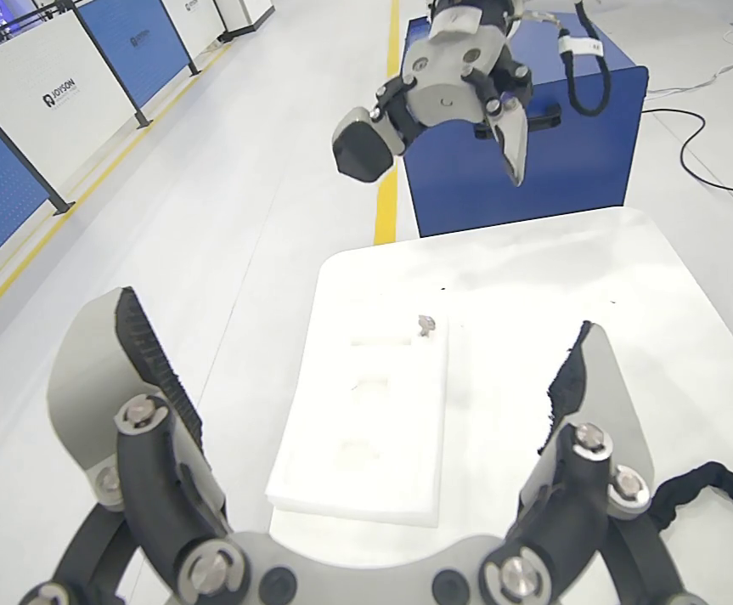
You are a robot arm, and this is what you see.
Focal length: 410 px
Estimate how far from the lens pixel column 605, row 185 is. Use metres. Leave out the unit. Answer: 0.75
In this image, is pixel column 16, row 292 over 4 meters away from the camera? (Y/N) Answer: N
What's the z-distance of pixel column 101, row 178 from the camera (metres)? Leave out the unit. Answer: 3.29
How far from the camera would you say pixel column 66, row 194 is (metres)? Leave out the unit. Answer: 3.12
